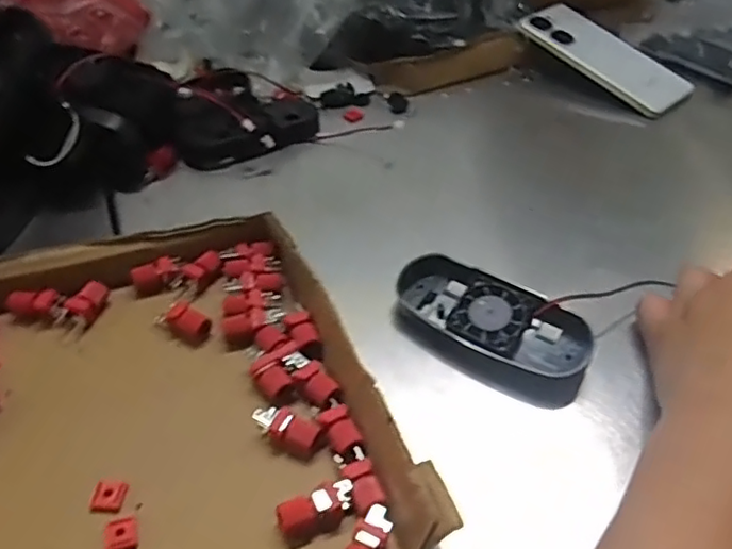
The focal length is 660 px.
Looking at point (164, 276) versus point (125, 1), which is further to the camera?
point (125, 1)

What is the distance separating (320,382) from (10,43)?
326 millimetres

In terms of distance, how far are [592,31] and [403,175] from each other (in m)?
0.28

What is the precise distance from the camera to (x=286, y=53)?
0.59m

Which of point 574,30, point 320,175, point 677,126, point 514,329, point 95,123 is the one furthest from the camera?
point 574,30

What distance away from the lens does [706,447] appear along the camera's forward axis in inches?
11.06

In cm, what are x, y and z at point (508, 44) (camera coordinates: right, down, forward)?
(13.7, -22.2, 62.7)

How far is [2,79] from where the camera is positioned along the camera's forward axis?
45.0 cm

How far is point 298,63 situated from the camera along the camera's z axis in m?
0.59

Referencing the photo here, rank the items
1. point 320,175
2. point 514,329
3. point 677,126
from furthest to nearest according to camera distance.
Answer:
point 677,126 → point 320,175 → point 514,329

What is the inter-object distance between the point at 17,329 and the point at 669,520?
346mm

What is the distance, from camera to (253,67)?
0.62 meters

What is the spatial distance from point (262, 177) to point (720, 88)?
44.4 cm

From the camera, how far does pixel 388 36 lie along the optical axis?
614mm

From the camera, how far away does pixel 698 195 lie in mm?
533

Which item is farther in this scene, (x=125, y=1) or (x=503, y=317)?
(x=125, y=1)

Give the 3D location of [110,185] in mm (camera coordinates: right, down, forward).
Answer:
(-187, -65, 482)

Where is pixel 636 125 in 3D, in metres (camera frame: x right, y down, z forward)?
(0.244, -0.135, 0.586)

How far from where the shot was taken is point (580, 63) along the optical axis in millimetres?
612

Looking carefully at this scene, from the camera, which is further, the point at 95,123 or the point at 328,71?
the point at 328,71

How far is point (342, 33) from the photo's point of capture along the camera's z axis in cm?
60.8

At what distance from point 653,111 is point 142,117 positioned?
17.06 inches
